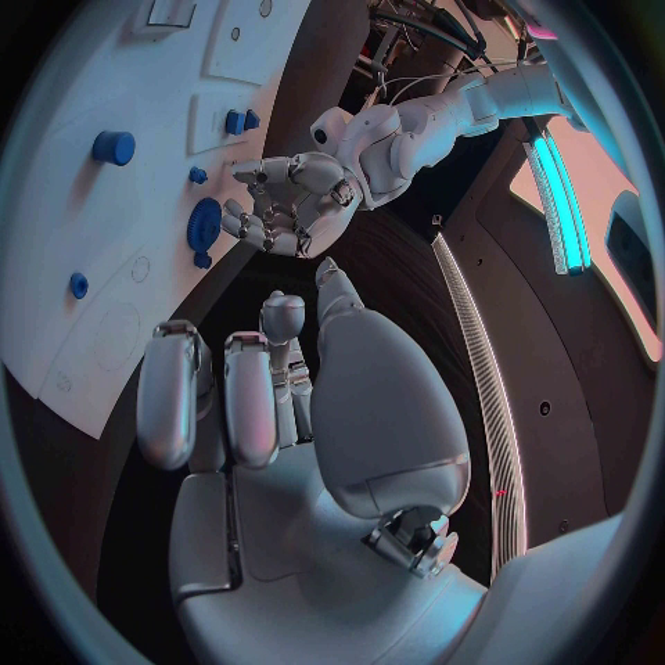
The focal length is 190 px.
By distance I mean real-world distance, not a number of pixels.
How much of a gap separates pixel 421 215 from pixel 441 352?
7.378 feet

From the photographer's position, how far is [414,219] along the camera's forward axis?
2.776 metres

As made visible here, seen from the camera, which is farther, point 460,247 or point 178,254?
point 460,247

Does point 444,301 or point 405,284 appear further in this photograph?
point 444,301

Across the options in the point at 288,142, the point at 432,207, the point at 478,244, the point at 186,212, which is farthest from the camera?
the point at 432,207

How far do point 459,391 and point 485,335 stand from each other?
890 millimetres

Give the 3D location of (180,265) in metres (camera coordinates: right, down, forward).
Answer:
(-0.195, -0.070, 0.194)

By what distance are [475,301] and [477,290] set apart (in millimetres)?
128

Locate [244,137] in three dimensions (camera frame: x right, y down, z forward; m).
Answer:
(-0.117, -0.217, 0.189)

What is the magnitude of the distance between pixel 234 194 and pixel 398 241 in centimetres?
221.1

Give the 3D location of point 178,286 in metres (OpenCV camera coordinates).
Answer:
(-0.206, -0.050, 0.203)

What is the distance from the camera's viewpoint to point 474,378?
163.4cm

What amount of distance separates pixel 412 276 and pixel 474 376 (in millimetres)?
1150

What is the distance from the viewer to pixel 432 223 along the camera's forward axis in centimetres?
277.0

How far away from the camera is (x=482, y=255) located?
1.910m

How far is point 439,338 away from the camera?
5.040 feet

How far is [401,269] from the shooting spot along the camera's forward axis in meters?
1.740

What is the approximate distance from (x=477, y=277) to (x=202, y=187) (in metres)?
2.855

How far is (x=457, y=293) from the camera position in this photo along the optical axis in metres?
2.253

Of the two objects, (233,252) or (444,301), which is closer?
(233,252)

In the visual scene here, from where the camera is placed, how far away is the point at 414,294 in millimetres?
1648

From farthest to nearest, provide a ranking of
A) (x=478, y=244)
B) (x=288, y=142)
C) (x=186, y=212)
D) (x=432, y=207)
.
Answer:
(x=432, y=207) > (x=478, y=244) > (x=288, y=142) > (x=186, y=212)

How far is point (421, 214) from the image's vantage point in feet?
8.861
